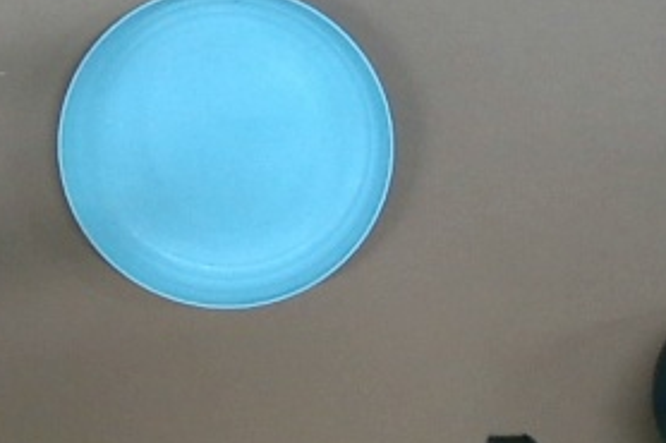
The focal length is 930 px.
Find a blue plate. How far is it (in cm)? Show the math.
Location: (228, 140)
Opposite edges: (58, 147), (391, 147)
Apparent size = 391 - 58 = 333 px
Real size: about 20.3 cm
Depth = focal length * real size / apparent size = 930 * 20.3 / 333 = 56.7 cm
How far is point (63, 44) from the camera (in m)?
0.56
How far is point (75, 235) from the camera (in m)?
0.59
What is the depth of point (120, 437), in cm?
61.5
